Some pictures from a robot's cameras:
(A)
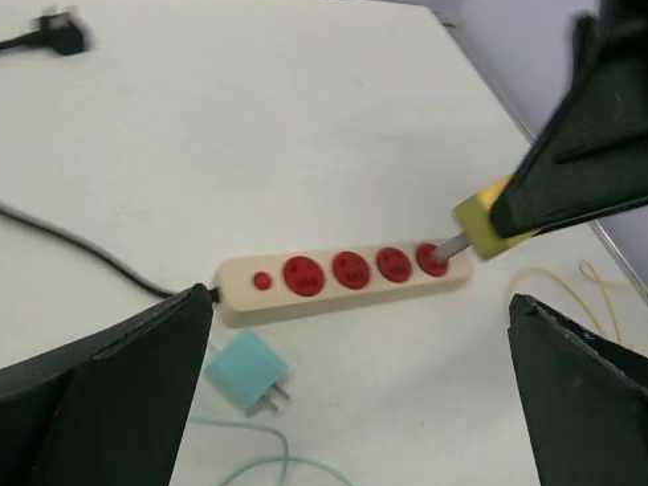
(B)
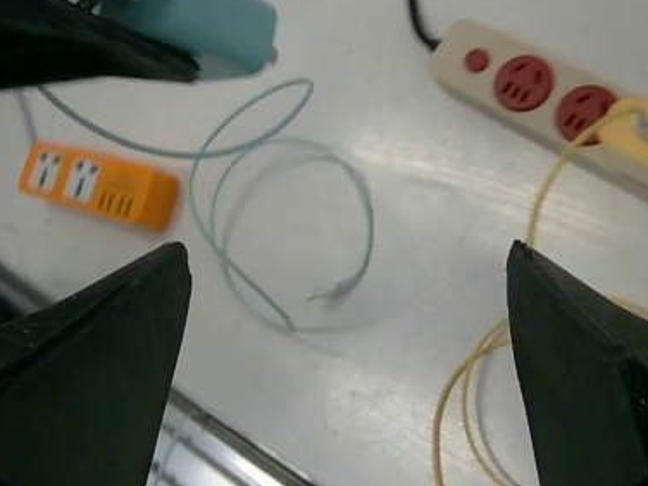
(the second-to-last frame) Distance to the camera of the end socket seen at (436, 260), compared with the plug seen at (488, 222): farther.
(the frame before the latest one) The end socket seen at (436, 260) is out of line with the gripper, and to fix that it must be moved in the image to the left.
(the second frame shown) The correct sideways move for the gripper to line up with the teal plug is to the left.
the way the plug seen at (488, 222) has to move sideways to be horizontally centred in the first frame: left.
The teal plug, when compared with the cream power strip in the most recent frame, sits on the left.
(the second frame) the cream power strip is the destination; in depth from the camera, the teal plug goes farther
